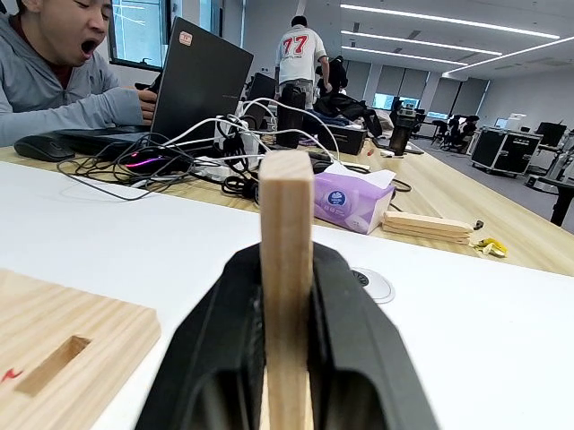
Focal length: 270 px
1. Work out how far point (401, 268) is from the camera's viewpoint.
32.2 centimeters
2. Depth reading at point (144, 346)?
17.1 centimeters
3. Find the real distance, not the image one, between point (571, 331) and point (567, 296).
7.9 centimeters
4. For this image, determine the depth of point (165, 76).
48.4 centimeters
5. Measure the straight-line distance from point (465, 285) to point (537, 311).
7.0 centimeters
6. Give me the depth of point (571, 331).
26.1 centimeters
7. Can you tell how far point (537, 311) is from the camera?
28.2 centimeters
